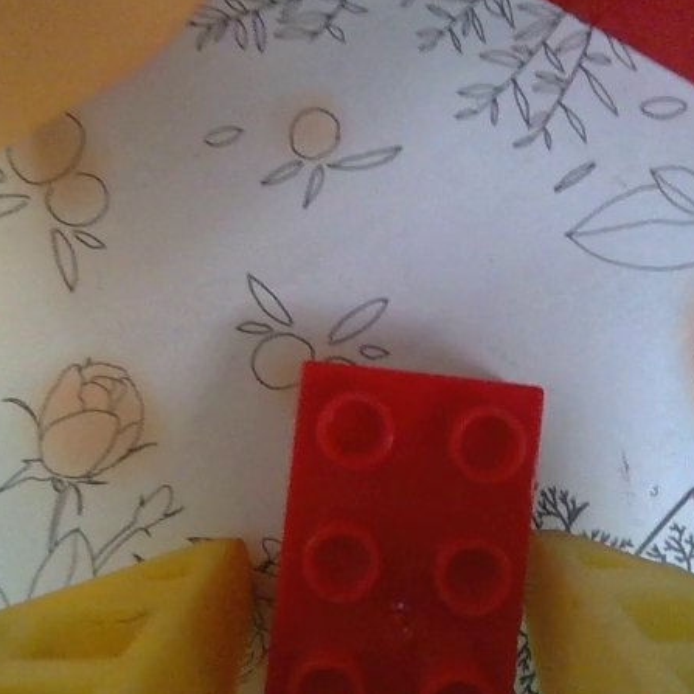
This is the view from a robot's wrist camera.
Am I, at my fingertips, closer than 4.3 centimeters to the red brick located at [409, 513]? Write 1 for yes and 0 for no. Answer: 1
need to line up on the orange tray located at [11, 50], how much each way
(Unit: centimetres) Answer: 4.4 centimeters to the left and 7.2 centimeters up.
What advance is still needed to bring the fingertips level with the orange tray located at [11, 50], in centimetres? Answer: 0.8 centimeters.
